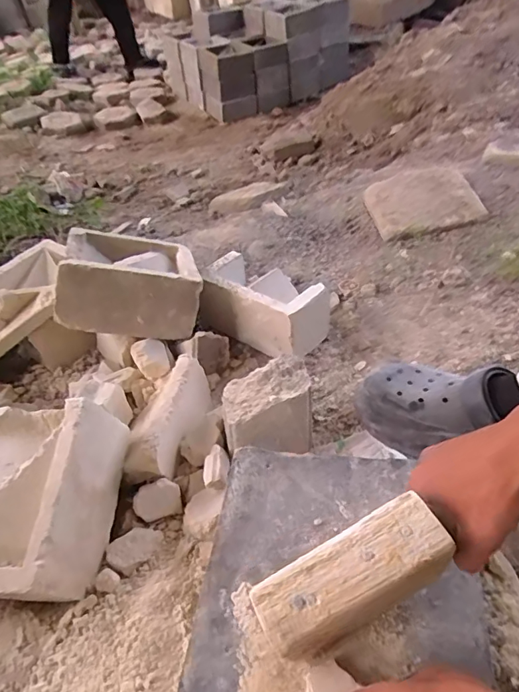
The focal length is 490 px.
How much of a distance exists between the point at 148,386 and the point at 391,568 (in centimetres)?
46.4

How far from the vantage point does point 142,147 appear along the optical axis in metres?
2.17

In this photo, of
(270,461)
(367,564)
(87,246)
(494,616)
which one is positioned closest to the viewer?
(367,564)

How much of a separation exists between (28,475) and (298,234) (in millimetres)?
735

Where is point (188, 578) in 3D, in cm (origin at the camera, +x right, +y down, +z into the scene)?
(-7.2, 23.4, 49.1)

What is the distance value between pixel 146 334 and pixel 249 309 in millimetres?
159

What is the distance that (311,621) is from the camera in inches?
12.59

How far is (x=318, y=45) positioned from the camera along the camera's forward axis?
2.50 meters

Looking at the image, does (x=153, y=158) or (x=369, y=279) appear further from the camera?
(x=153, y=158)

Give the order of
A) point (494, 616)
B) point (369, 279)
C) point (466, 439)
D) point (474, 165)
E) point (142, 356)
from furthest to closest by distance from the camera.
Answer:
point (474, 165) > point (369, 279) > point (142, 356) > point (494, 616) > point (466, 439)

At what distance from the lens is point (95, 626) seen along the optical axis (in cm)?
46.2

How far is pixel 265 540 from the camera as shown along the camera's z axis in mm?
469

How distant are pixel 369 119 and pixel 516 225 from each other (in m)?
1.04

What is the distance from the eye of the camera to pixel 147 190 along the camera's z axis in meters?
1.84

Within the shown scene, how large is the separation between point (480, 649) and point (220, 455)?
31.0cm

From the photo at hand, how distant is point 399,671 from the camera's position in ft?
1.25

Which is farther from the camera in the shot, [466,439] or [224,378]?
[224,378]

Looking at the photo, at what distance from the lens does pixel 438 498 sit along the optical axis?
14.74 inches

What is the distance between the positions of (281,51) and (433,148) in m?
1.35

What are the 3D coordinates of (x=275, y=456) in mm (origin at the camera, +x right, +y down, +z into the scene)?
(17, 122, 537)

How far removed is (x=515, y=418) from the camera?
0.36m

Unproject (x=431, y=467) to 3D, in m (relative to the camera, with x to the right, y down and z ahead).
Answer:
(0.136, 0.097, 0.387)

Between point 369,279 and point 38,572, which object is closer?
point 38,572
